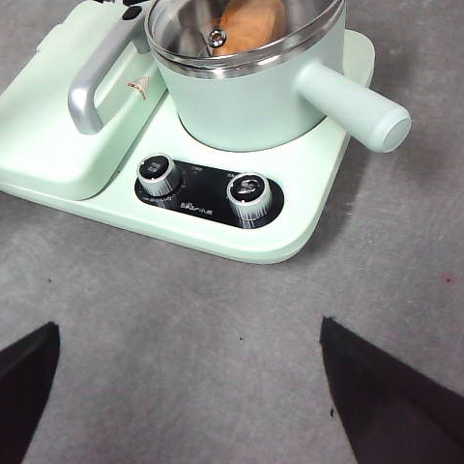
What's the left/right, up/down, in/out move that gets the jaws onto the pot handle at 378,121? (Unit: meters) 0.118m right, 0.037m up and 0.177m forward, gripper frame.
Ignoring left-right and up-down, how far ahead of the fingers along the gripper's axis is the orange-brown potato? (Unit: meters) Something like 0.268m.
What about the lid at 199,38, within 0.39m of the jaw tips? yes
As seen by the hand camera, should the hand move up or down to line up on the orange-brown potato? Go up to aim at the orange-brown potato.
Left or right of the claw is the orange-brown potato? My answer: right.
